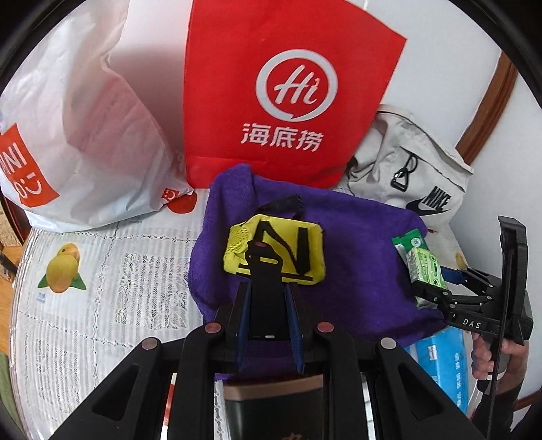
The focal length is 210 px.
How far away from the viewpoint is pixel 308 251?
8.61 inches

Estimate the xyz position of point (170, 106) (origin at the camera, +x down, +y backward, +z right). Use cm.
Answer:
(-19.0, -23.8, -14.2)

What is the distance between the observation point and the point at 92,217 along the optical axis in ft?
0.538

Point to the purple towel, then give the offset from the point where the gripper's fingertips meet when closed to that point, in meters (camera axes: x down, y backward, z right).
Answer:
(356, 254), offset (-0.008, -0.133, 0.121)

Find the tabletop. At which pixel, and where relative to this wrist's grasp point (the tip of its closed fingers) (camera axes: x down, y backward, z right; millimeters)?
[102, 305], offset (37, -24, -169)

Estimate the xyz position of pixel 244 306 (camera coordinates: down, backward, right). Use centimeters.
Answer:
(3.4, -9.4, -1.1)

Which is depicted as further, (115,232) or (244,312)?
(115,232)

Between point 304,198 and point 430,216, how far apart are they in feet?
0.914

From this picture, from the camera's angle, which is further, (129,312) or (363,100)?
(363,100)

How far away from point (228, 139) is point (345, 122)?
14.1 centimetres

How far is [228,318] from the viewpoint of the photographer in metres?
0.086

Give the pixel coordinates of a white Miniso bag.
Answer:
[78, 136]

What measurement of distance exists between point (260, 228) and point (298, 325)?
0.496ft

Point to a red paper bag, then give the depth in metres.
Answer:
(282, 102), 0.184 metres

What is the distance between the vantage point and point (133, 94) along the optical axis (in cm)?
13.4

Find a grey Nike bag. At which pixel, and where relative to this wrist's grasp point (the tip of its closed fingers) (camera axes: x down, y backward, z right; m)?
[417, 176], offset (-0.130, -0.135, 0.245)

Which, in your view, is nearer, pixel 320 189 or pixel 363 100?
pixel 363 100

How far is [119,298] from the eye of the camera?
16.5 centimetres

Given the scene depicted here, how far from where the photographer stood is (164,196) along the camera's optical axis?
0.776ft

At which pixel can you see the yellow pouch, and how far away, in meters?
[288,263], 0.212 meters

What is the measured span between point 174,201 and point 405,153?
345 millimetres

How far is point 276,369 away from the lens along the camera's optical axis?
0.134 m

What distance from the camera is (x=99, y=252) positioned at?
18.2 cm
